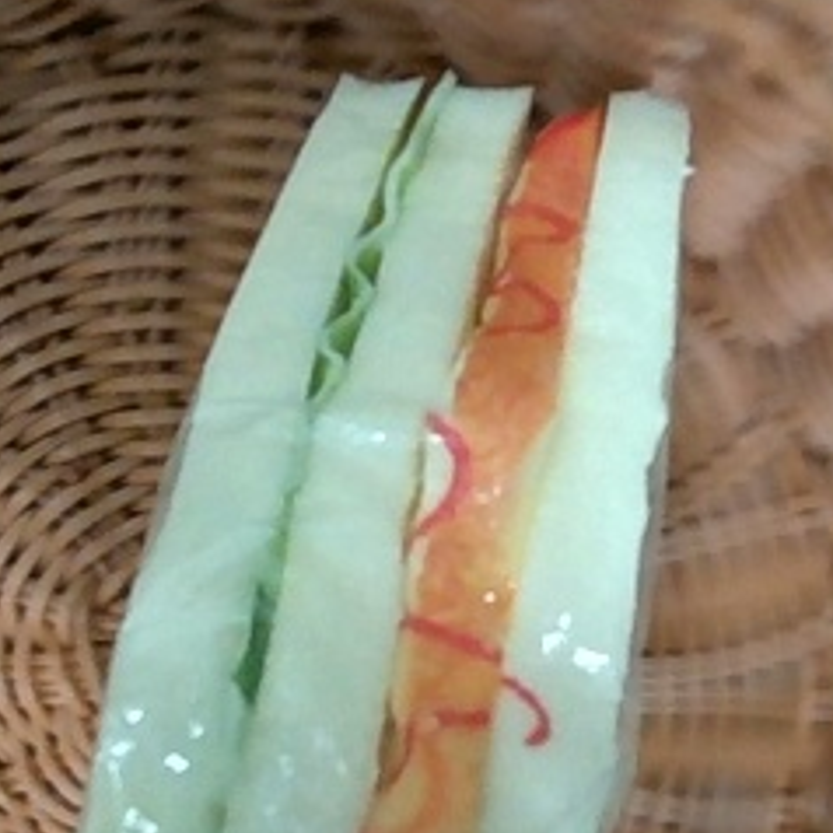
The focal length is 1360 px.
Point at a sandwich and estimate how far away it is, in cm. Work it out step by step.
Location: (358, 775)
Edges: (133, 590), (624, 689)
Size in the image = √((624 - 133)² + (689 - 590)²) = 501 px
True size ≈ 4.6 cm
Depth = focal length × true size / size in the image = 1360 × 4.6 / 501 = 12.5 cm
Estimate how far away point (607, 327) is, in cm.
14.5
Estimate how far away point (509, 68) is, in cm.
20.4
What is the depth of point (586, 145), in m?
0.163
